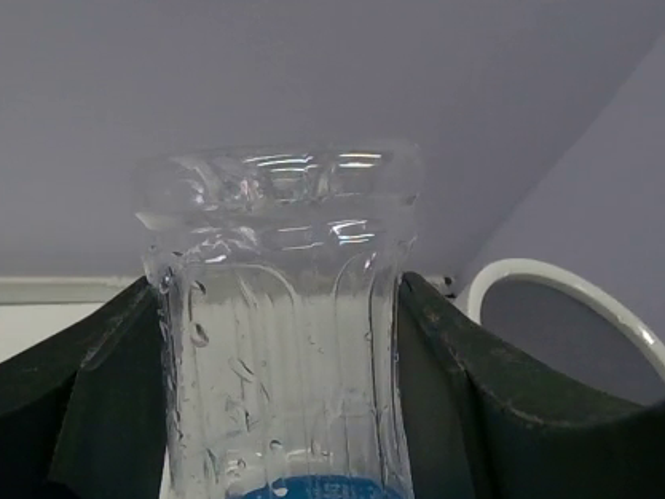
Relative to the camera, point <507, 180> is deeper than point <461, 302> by 331 mm.
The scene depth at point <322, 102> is 656 mm.
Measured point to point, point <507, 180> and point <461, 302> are 386 mm apart.
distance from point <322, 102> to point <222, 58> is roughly 129 mm
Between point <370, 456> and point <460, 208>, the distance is 779 mm.
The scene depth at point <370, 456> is 157 mm.
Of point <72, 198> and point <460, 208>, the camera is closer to point <72, 198>.
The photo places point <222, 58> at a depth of 569 mm.
